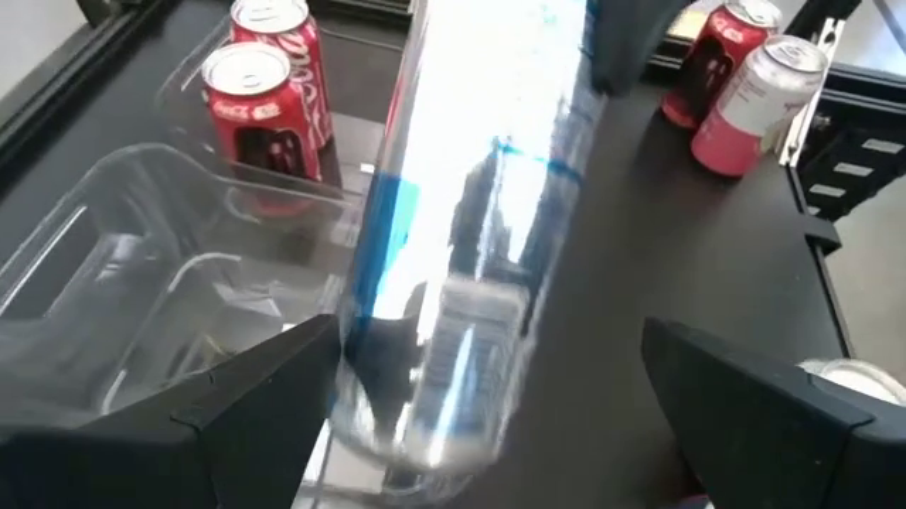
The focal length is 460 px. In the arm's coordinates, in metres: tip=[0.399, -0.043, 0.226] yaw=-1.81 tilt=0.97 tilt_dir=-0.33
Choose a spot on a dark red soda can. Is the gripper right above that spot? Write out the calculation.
Dark red soda can: at (256, 106)
Going straight down, the gripper lands at: (499, 339)
Offset right in the image ≈ -0.127 m
Offset up in the image ≈ 0.200 m
Image right, in the arm's axes = (cos(yaw), sin(yaw)) = (cos(-1.81), sin(-1.81)) = (-0.237, -0.972)
Image up, in the arm's axes = (-sin(yaw), cos(yaw)) = (0.972, -0.237)
Move = offset right × image right + offset up × image up = -0.127 × (-0.237, -0.972) + 0.200 × (0.972, -0.237) = (0.224, 0.076) m
Target = tip + move = (0.399, -0.043) + (0.224, 0.076) = (0.623, 0.033) m
Length of the move = √(0.224² + 0.076²) = 0.237 m
Lined up (within 0.02 m)? 0.237 ≥ 0.02, so no
